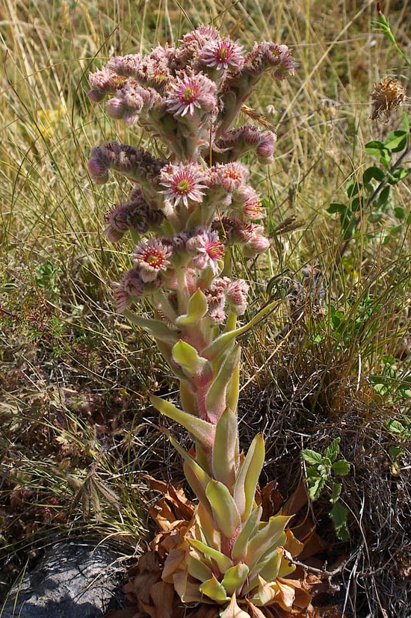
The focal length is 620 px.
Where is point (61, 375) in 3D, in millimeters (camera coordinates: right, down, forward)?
(-621, 287, 2682)

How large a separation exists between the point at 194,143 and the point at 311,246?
1.49m

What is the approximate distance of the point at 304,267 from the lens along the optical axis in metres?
2.74

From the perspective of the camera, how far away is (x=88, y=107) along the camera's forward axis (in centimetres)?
373

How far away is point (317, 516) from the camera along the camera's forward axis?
233cm

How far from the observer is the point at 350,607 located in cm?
217

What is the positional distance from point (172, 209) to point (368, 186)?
53.0 inches

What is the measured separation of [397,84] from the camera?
226 cm

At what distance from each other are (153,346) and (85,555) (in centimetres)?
84

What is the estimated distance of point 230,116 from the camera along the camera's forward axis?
1758 mm

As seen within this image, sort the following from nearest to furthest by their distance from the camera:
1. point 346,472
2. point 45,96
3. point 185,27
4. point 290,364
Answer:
point 346,472 < point 290,364 < point 45,96 < point 185,27

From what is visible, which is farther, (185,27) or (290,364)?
(185,27)

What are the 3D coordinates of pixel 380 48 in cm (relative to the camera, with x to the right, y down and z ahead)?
(123, -182, 443)

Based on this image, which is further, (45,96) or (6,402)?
(45,96)

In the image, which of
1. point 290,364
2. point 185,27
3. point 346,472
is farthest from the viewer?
point 185,27

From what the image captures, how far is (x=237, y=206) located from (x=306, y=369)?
946mm

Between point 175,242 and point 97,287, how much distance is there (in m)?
1.35

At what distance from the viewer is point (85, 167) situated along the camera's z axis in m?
3.07

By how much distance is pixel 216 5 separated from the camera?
13.9 feet

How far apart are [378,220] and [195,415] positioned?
123cm

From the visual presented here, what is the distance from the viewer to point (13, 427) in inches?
90.3

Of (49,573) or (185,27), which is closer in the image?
(49,573)

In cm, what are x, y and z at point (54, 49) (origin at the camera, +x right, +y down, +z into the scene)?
(-107, -184, 446)
